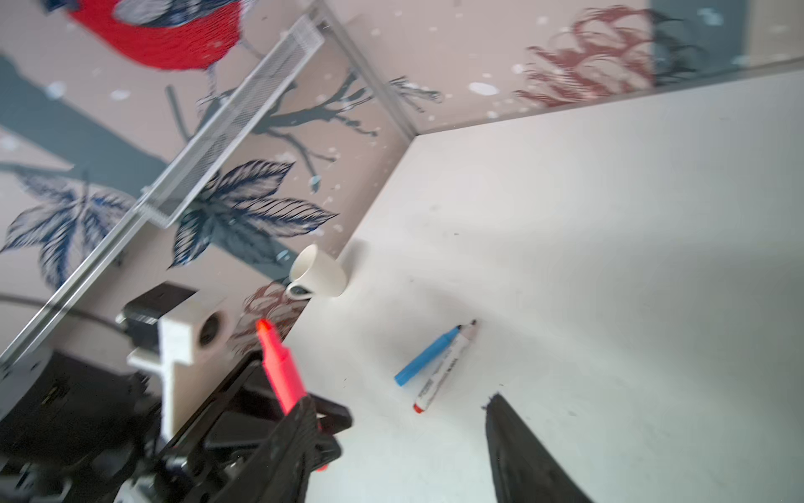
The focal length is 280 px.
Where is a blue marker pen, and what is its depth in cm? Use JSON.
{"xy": [428, 357], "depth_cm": 38.7}
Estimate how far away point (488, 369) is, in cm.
33.8
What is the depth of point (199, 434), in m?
0.173
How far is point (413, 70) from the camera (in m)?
0.668
